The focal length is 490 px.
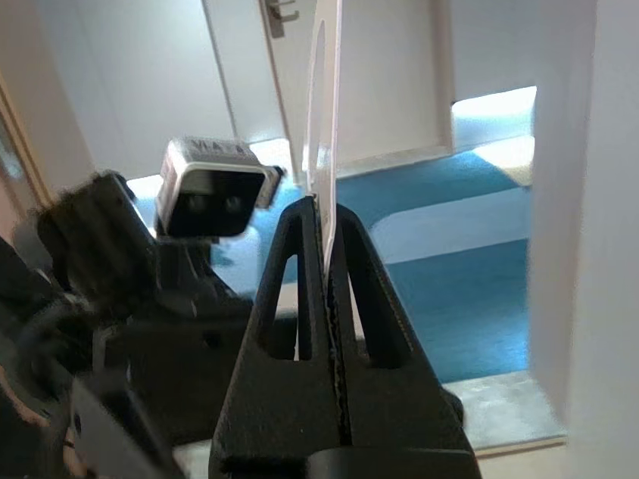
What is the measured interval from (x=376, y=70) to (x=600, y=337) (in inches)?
88.05

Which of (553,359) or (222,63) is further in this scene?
(222,63)

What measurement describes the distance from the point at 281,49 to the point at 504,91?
1249mm

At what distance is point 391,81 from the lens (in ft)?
9.09

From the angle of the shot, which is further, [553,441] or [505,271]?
[505,271]

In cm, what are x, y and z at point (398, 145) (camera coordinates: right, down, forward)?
(44.3, -54.3, 288.8)

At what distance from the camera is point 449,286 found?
1.72 m

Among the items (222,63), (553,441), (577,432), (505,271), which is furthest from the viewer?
(222,63)

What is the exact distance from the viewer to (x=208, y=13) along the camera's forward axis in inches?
100.14

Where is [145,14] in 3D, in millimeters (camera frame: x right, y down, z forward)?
(-927, -1196, 2509)

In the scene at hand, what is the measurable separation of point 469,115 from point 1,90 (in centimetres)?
251.8

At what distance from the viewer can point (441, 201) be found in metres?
2.29

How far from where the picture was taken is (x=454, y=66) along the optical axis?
107.79 inches

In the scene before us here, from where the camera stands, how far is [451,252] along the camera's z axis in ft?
6.22

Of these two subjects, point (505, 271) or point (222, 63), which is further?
point (222, 63)

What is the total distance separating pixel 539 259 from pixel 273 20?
2.02 meters

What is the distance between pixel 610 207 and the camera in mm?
715

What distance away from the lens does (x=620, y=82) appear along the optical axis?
643 mm

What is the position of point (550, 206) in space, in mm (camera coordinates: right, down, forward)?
(451, -66, 1017)

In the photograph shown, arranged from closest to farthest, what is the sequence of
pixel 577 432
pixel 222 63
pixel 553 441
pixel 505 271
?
pixel 577 432 → pixel 553 441 → pixel 505 271 → pixel 222 63

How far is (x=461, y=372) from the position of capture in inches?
54.63

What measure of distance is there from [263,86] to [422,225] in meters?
1.21

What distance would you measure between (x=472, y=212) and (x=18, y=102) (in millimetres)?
1785
